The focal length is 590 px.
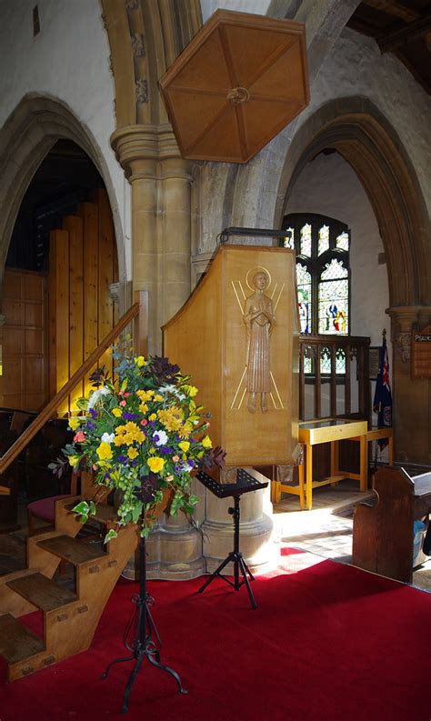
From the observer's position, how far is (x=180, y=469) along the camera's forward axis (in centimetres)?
249

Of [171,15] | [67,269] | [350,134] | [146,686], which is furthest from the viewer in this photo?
[67,269]

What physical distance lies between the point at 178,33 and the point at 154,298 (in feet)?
6.02

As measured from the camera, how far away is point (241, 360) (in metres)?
2.83

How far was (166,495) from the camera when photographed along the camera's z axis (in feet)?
9.50

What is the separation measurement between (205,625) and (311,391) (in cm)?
543

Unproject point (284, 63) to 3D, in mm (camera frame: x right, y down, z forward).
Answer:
(368, -1594, 3156)

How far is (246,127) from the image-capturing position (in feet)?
11.9

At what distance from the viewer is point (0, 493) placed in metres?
3.36

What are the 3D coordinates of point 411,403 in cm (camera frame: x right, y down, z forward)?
(233, 51, 699)

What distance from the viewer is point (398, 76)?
652 centimetres

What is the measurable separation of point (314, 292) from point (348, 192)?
153 centimetres

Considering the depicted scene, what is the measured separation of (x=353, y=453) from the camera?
756 cm

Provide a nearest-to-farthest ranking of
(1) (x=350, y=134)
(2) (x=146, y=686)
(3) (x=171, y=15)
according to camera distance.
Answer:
(2) (x=146, y=686)
(3) (x=171, y=15)
(1) (x=350, y=134)

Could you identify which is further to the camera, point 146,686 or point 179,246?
point 179,246

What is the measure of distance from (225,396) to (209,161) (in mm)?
1994

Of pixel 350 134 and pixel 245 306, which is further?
pixel 350 134

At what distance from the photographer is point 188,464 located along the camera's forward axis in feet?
8.27

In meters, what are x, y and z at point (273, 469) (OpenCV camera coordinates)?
(0.29, 0.54, 2.92)

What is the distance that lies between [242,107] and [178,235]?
1017 mm

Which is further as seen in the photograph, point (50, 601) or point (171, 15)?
point (171, 15)

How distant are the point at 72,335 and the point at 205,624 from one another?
542cm

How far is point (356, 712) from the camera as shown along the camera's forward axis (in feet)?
7.91
